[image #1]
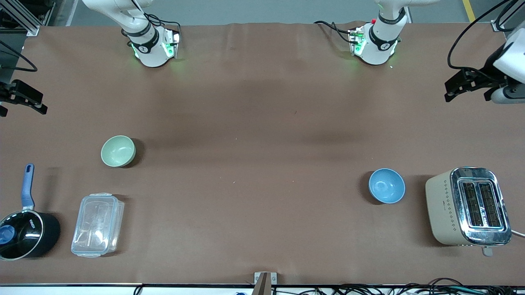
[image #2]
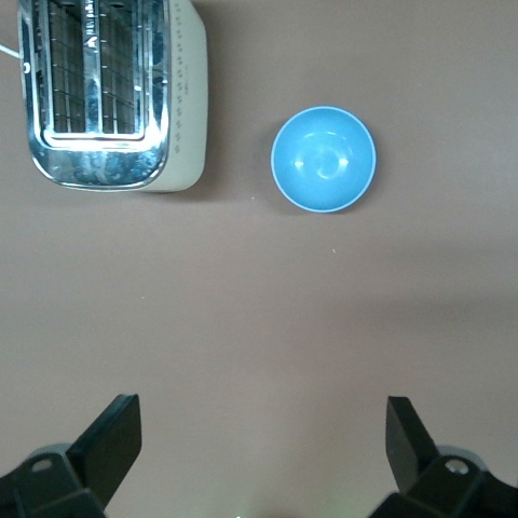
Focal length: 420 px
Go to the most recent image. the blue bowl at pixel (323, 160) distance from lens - 0.580 metres
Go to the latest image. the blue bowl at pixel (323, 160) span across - 0.140 metres
